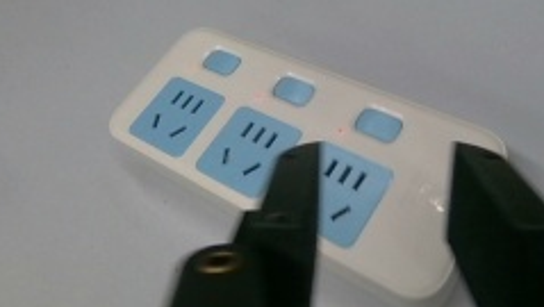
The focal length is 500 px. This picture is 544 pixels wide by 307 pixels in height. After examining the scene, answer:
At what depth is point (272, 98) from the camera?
0.214m

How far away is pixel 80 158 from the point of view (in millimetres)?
273

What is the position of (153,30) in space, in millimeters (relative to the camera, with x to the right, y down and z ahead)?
(-70, -74, 307)

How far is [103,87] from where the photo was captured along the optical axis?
29.5cm

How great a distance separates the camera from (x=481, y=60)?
8.75 inches

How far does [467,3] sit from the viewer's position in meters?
0.240

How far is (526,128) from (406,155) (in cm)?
6.3

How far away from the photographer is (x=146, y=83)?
243 mm

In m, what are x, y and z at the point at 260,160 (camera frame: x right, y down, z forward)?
(-0.004, 0.003, 0.200)

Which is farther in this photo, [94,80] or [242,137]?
[94,80]

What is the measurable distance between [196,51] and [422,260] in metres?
0.147

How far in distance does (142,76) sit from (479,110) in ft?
0.603

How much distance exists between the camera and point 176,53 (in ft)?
0.814

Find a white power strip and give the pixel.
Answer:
(272,151)

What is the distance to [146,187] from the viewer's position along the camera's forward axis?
0.818ft

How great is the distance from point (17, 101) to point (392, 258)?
0.251 metres

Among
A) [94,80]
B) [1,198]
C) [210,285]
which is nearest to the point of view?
[210,285]

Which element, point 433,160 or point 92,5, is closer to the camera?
point 433,160
